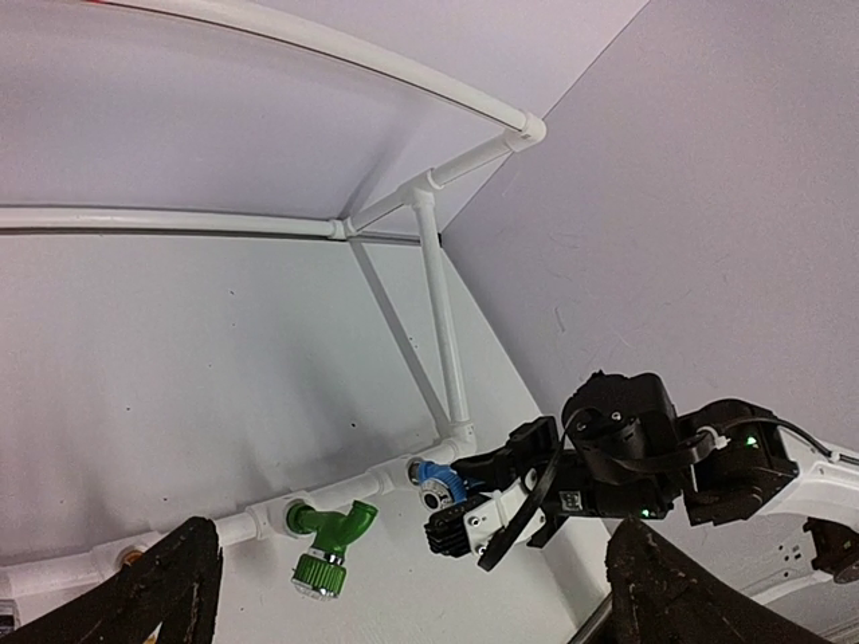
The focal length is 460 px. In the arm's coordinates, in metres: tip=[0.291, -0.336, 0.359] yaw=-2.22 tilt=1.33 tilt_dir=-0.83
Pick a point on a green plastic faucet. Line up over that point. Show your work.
Green plastic faucet: pixel (320, 573)
Where the gripper would land: (174, 622)
Offset right in the image ≈ 0.079 m
Offset up in the image ≈ 0.052 m
Image right, in the arm's axes = (cos(yaw), sin(yaw)) = (cos(-2.22), sin(-2.22)) = (-0.605, -0.797)
Image up, in the arm's axes = (-sin(yaw), cos(yaw)) = (0.797, -0.605)
Move = offset right × image right + offset up × image up = 0.079 × (-0.605, -0.797) + 0.052 × (0.797, -0.605) = (-0.006, -0.094) m
New position = tip + move = (0.291, -0.336) + (-0.006, -0.094) = (0.285, -0.430) m
Length of the move = √((-0.006)² + (-0.094)²) = 0.094 m
Lined up already (within 0.02 m)? 0.094 ≥ 0.02, so no
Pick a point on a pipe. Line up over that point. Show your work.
Pipe: pixel (251, 19)
Where the gripper would land: (174, 622)
Offset right in the image ≈ -0.136 m (measured in the arm's xy plane; from this camera angle, the point appears right of the landing spot)
Offset up in the image ≈ 0.280 m
Image right, in the arm's axes = (cos(yaw), sin(yaw)) = (cos(-2.22), sin(-2.22)) = (-0.605, -0.797)
Image up, in the arm's axes = (-sin(yaw), cos(yaw)) = (0.797, -0.605)
Move = offset right × image right + offset up × image up = -0.136 × (-0.605, -0.797) + 0.280 × (0.797, -0.605) = (0.305, -0.061) m
New position = tip + move = (0.291, -0.336) + (0.305, -0.061) = (0.596, -0.397) m
Length of the move = √(0.305² + (-0.061)²) = 0.311 m
Lined up already (within 0.02 m)? 0.311 ≥ 0.02, so no
